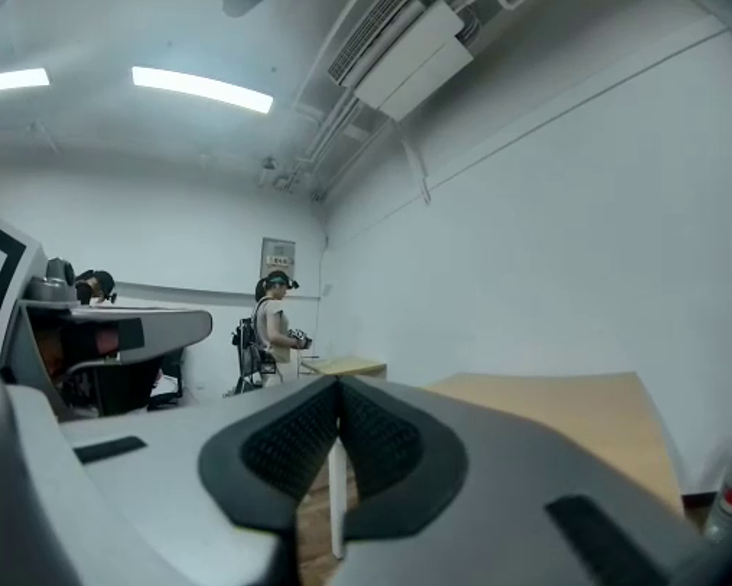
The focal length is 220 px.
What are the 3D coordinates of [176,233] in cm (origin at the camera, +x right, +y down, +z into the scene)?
(-204.1, -61.8, 179.0)

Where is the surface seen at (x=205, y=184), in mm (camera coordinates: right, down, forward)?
(-1899, -1287, 1990)

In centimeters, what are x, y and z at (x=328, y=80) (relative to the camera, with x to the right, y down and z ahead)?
(-28.2, -191.9, 142.4)

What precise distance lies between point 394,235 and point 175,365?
2360 millimetres

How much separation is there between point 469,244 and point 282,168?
2.290 meters

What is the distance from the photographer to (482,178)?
1195mm

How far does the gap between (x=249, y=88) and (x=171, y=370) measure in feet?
8.138

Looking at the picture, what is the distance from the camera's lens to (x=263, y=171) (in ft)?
7.100

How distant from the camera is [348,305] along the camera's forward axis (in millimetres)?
2389

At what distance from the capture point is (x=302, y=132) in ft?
6.264

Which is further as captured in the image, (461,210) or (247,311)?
(247,311)

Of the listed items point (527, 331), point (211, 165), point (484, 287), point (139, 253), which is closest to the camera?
point (527, 331)

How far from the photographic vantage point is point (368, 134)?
1.989 metres

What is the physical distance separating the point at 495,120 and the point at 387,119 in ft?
3.472

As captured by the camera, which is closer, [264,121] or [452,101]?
[452,101]

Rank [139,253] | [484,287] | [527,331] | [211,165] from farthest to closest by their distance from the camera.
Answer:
[211,165] > [139,253] > [484,287] > [527,331]

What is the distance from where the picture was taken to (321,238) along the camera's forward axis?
2.914 meters

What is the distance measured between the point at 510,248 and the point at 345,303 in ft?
5.640

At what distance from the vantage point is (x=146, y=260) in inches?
62.45

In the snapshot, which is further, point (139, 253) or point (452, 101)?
point (139, 253)

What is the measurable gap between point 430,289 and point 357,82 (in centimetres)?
163.6

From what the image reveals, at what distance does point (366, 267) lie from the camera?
7.068 ft

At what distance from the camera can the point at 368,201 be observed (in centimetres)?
213.8
